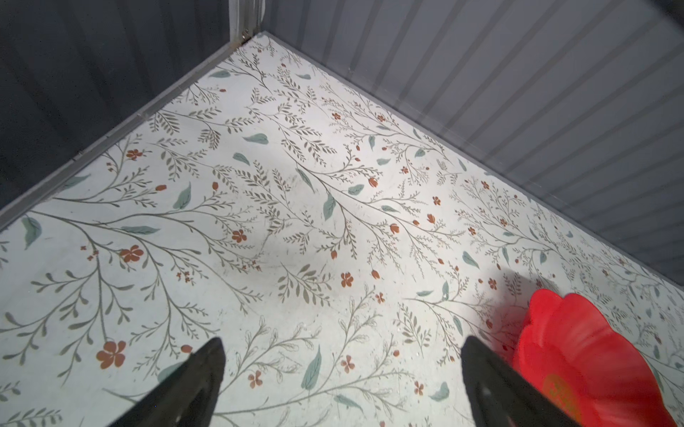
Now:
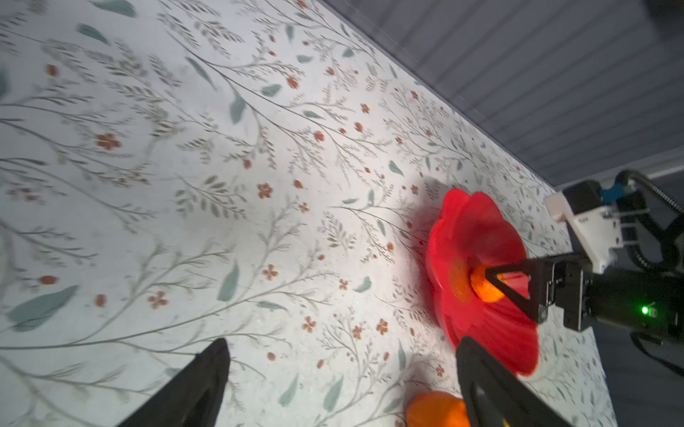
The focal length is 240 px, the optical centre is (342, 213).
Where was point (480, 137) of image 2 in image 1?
[564, 225]
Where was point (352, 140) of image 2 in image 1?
[425, 231]
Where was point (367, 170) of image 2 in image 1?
[440, 261]
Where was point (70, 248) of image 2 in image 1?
[203, 323]
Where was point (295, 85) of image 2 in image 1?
[375, 184]
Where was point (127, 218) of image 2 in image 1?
[243, 299]
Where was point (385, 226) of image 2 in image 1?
[462, 324]
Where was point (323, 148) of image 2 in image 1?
[398, 240]
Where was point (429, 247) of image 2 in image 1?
[518, 356]
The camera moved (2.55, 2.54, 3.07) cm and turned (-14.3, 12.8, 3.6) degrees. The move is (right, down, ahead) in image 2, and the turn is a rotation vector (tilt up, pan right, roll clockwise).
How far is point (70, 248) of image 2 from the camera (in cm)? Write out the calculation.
Same point in image 1: (203, 323)
Lens distortion: small, but non-square pixels can throw off triangulation
Depth by eye: about 16.8 cm
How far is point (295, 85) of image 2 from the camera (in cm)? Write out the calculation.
Same point in image 1: (375, 184)
Lens distortion: small, but non-square pixels can throw off triangulation
Depth by eye: about 31.4 cm
